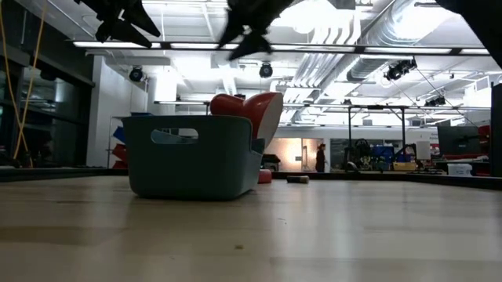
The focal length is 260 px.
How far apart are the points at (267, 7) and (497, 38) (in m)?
0.379
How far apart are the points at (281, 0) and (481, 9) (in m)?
0.326
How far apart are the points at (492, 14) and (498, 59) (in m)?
0.070
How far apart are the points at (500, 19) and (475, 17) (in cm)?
3.2
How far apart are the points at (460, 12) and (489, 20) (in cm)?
5.3
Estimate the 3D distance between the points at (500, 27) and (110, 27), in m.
0.677
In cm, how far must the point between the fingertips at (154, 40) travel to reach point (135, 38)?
4.0
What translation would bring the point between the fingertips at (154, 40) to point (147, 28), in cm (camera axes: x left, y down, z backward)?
0.0, -0.7, 4.1
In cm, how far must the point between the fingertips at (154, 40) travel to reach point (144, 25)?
4.7
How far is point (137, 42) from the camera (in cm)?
54.1
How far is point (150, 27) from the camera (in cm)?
50.5
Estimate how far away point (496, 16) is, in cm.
39.4
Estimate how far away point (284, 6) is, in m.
0.517
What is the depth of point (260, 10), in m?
0.504
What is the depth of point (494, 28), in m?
0.393
